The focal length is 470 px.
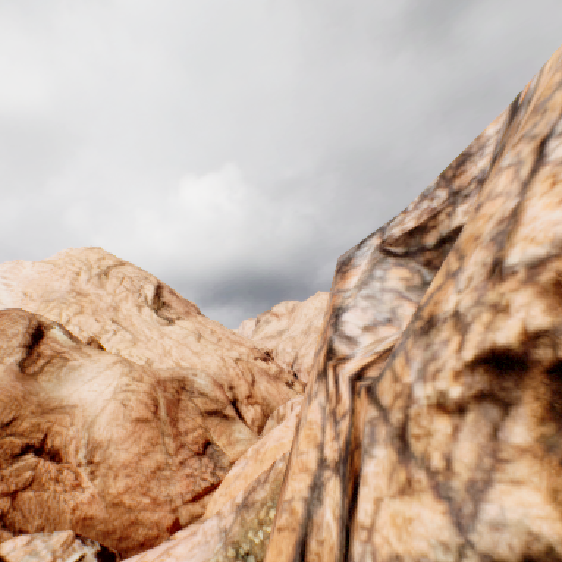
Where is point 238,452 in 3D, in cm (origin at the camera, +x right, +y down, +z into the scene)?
(-180, 735, 1936)

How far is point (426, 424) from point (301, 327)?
6600 centimetres

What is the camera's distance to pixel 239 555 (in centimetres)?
1215

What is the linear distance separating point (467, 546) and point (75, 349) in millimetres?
18699

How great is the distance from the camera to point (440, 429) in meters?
3.32

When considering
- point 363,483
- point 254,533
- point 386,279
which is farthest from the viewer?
point 254,533

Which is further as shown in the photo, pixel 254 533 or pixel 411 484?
pixel 254 533

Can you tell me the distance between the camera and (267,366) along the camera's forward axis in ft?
93.2

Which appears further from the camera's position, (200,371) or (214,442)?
(200,371)

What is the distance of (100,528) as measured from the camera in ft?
51.1

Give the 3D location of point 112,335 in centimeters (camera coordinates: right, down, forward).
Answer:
(-907, 303, 2510)

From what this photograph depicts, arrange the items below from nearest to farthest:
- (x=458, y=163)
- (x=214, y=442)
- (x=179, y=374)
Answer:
(x=458, y=163)
(x=214, y=442)
(x=179, y=374)

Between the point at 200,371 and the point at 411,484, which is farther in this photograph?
the point at 200,371

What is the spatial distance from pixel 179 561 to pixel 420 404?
1277 cm

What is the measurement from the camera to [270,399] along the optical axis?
25.1 meters

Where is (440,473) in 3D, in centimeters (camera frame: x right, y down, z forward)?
(112, 135, 318)

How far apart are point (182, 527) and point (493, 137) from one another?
16.5 meters

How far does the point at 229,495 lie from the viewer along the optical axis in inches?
672

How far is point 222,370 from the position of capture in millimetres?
24552

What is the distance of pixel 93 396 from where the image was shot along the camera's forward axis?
57.2 feet

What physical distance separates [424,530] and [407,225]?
5.07 metres

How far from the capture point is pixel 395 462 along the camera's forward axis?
3.57 metres

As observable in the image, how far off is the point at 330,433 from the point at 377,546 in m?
1.74
